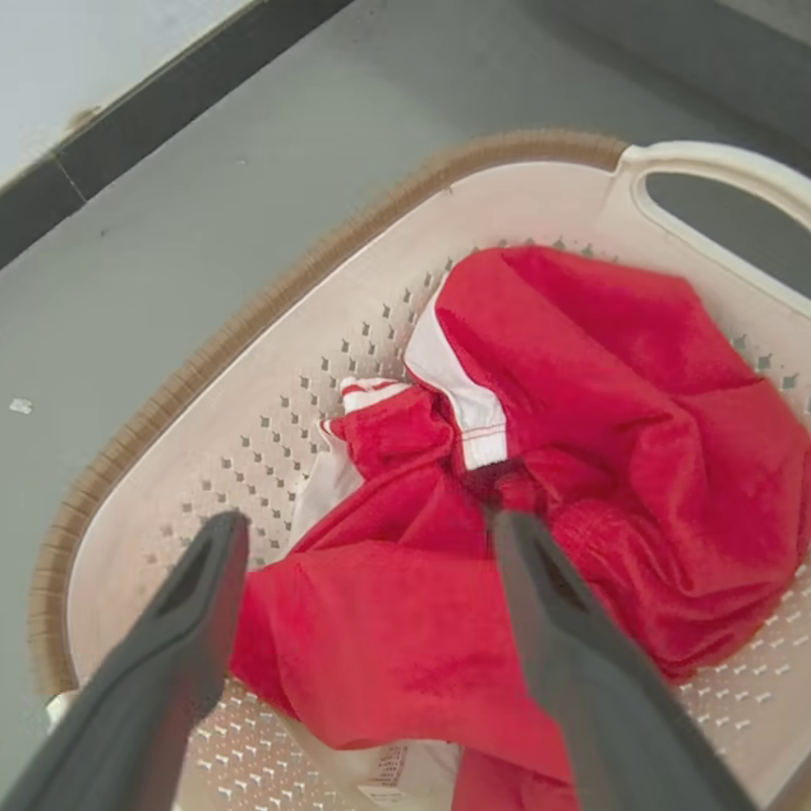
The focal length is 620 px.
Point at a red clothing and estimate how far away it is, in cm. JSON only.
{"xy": [588, 416], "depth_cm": 25.7}
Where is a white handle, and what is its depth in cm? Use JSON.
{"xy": [690, 157], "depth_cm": 21.3}
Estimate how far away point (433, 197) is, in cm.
24.3
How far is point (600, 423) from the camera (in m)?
0.26
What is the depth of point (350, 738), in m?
0.24
